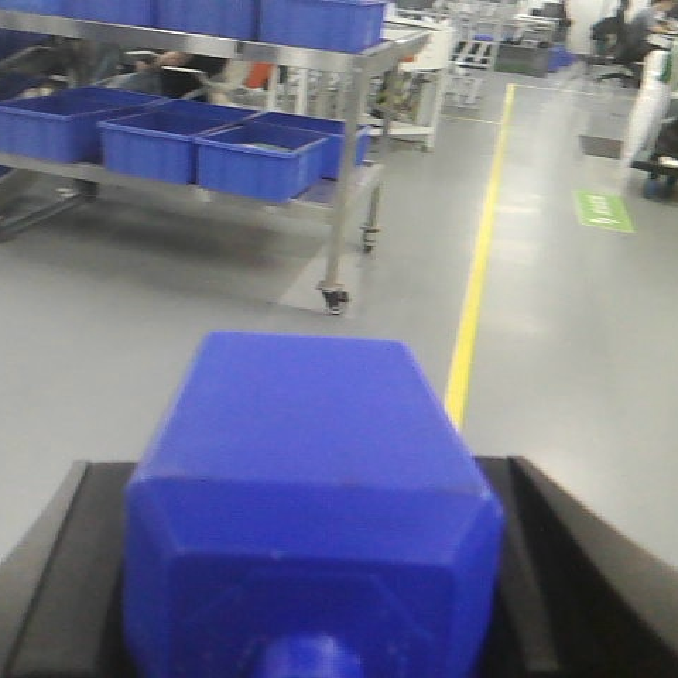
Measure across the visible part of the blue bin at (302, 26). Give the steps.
Actual size ≈ 39.5 cm
Edges: (260, 26), (380, 26)
Apparent size = 380 − 260 = 120 px
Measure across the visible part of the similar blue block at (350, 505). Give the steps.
Actual size ≈ 4.0 cm
Edges: (127, 505), (499, 505)
Apparent size = 499 − 127 = 372 px
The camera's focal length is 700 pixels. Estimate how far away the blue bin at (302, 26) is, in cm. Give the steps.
Depth = focal length × actual size / apparent size = 700 × 39.5 / 120 = 230.4 cm
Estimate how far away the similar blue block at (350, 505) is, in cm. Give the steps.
Depth = focal length × actual size / apparent size = 700 × 4.0 / 372 = 7.5 cm
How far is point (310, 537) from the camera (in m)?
0.071
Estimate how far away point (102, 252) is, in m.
2.845
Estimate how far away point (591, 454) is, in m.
1.866
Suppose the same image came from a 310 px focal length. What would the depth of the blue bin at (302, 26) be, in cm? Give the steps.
Depth = focal length × actual size / apparent size = 310 × 39.5 / 120 = 102.0 cm
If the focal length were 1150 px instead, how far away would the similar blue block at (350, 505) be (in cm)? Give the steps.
Depth = focal length × actual size / apparent size = 1150 × 4.0 / 372 = 12.4 cm
